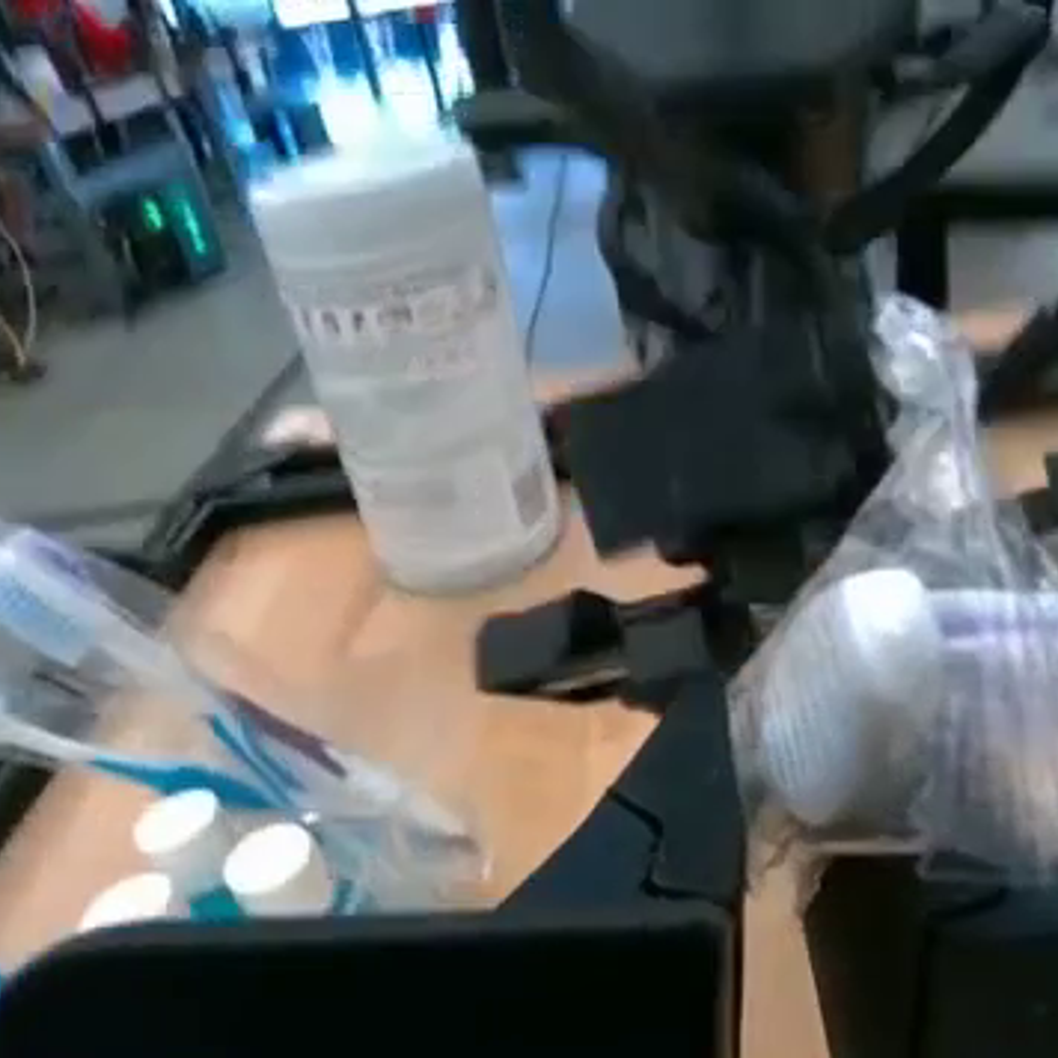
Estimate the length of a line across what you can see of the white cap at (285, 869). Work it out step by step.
Actual span: about 2.8 cm
Endpoints: (223, 873), (327, 867)
Apparent span = sqrt((327 - 223)^2 + (873 - 867)^2) = 104 px
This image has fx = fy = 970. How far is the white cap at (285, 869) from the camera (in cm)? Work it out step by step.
Distance = focal length * actual span / apparent span = 970 * 2.8 / 104 = 26.1 cm
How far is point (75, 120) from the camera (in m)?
3.859
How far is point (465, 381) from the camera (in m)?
0.459
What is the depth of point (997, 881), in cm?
6.3
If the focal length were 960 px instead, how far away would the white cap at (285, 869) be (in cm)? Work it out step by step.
Distance = focal length * actual span / apparent span = 960 * 2.8 / 104 = 25.8 cm
